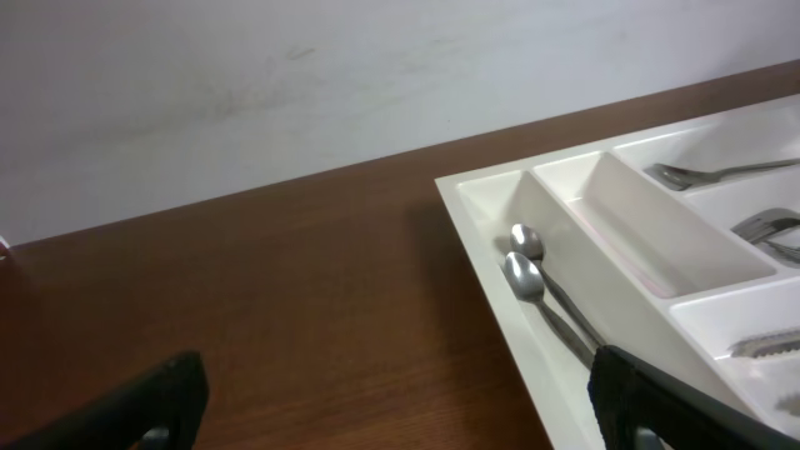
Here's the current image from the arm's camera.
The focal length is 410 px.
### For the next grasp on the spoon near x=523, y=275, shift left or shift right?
Right.

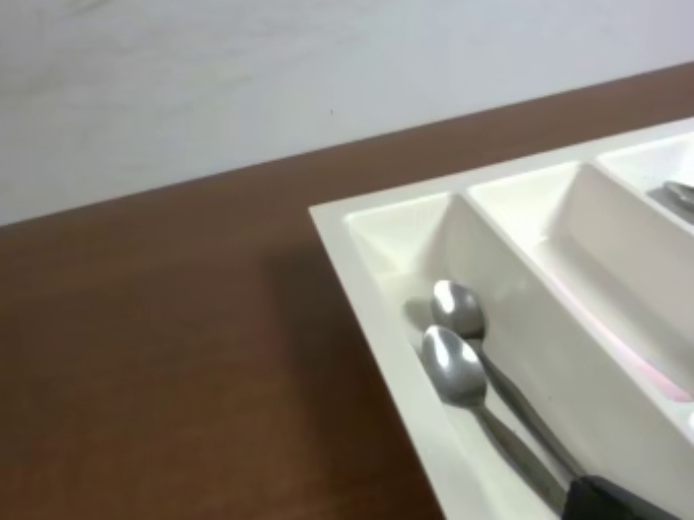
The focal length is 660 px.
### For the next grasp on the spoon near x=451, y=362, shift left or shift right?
Right.

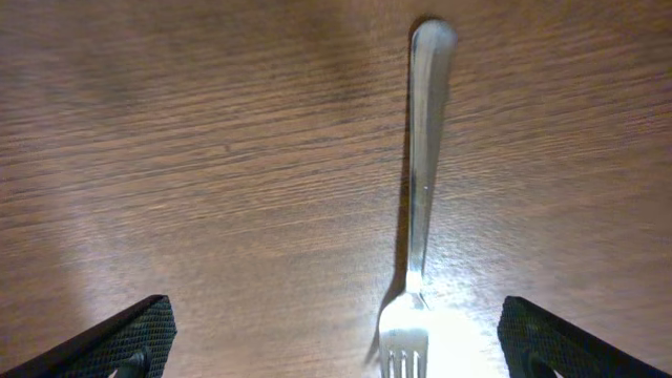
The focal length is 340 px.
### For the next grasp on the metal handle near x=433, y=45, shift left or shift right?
Right.

